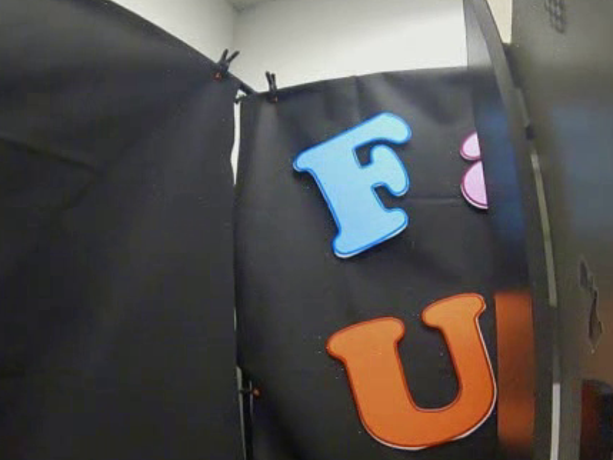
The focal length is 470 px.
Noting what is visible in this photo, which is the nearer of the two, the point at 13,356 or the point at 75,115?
the point at 13,356

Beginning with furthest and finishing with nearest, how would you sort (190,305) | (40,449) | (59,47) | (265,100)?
1. (265,100)
2. (190,305)
3. (59,47)
4. (40,449)

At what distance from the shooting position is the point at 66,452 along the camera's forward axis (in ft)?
0.70

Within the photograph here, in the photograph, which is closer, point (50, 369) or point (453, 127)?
point (50, 369)

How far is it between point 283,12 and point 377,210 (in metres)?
0.52

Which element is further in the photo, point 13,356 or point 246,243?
point 246,243

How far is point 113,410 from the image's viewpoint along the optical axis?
25.1cm

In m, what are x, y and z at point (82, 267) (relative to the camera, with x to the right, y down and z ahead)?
(-0.138, 0.019, 0.257)

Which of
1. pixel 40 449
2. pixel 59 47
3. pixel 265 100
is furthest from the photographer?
pixel 265 100

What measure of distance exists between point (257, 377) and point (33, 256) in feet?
0.70

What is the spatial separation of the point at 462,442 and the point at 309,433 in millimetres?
126

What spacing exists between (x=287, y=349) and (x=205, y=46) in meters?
0.55

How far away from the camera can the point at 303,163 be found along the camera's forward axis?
406mm

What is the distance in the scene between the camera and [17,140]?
227 millimetres

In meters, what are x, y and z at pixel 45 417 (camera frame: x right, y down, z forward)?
(-0.155, 0.110, 0.211)

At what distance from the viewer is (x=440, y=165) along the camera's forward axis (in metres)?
0.38

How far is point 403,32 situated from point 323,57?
0.391 ft

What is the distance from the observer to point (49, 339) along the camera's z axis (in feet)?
0.75

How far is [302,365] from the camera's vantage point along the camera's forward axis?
35.4 centimetres

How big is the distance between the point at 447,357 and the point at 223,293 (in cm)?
18.7

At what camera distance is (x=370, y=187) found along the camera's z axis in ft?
1.26

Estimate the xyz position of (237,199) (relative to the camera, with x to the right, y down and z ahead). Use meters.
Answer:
(-0.060, -0.032, 0.400)

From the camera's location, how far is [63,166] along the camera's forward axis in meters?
0.26
